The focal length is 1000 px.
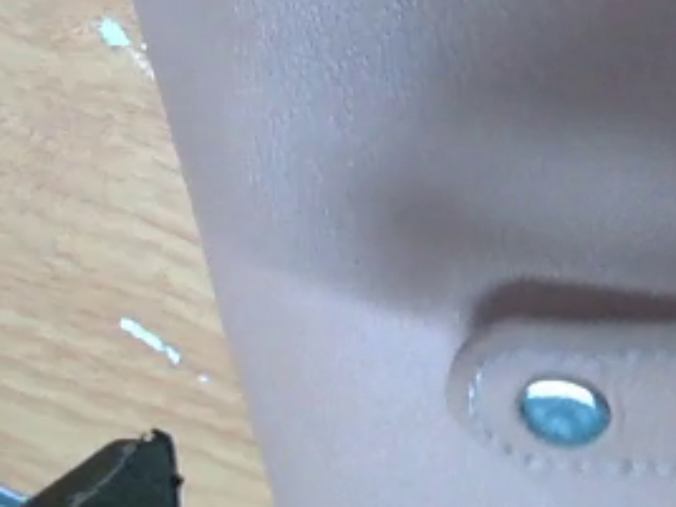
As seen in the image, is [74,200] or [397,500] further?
[74,200]

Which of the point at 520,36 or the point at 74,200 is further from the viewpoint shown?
the point at 74,200

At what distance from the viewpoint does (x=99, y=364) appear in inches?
7.33

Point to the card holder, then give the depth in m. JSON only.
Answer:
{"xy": [508, 273], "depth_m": 0.103}

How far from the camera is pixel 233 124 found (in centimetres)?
11.0

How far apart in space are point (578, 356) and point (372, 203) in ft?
0.088

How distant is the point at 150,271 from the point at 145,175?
1.8cm

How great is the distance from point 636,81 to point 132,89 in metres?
0.083

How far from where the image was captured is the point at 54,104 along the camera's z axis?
157mm

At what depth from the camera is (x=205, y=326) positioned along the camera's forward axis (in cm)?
16.7

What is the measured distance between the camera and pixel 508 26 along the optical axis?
89mm

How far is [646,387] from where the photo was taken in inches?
3.95

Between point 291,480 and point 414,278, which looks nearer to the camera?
point 414,278

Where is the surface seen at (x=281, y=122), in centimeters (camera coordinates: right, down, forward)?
(-0.6, -1.4, 10.6)

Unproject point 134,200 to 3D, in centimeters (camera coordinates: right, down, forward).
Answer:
(-3.1, -0.9, 15.9)

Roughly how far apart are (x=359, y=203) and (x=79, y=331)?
0.302 feet

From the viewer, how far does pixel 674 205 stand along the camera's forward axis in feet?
0.299

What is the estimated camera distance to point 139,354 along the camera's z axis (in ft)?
0.589
